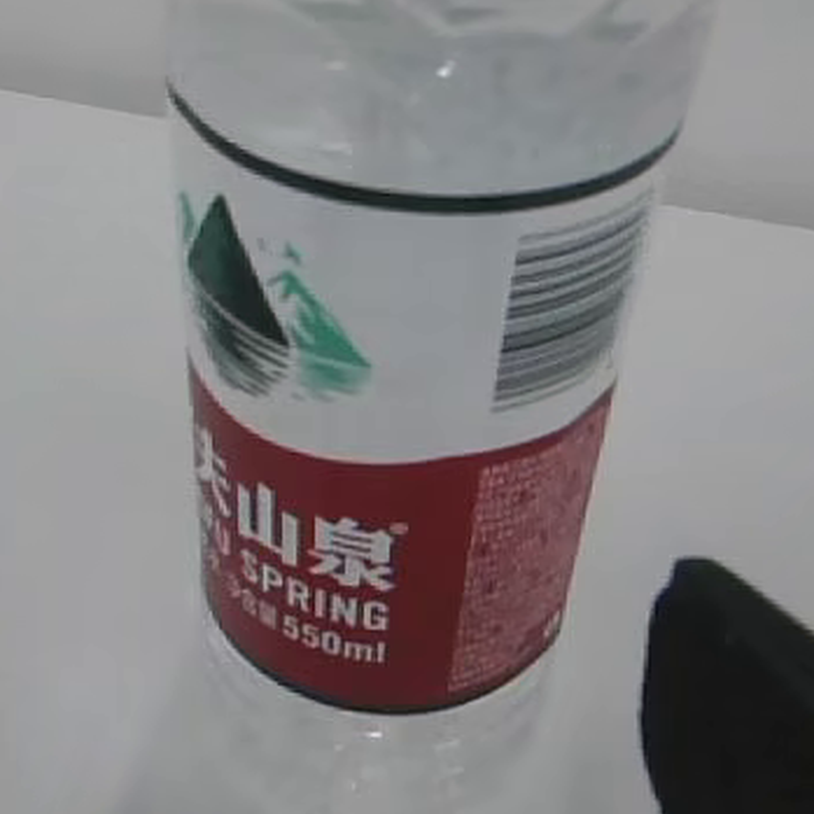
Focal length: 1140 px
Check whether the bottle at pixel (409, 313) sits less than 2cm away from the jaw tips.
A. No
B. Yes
A
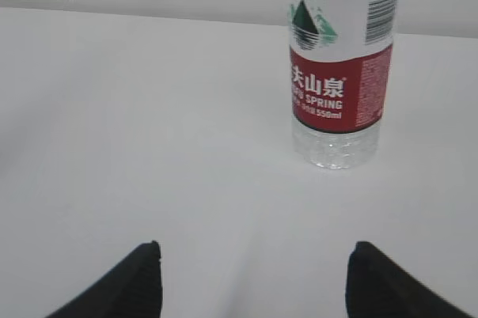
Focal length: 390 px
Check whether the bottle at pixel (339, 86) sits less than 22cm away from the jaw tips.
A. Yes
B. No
A
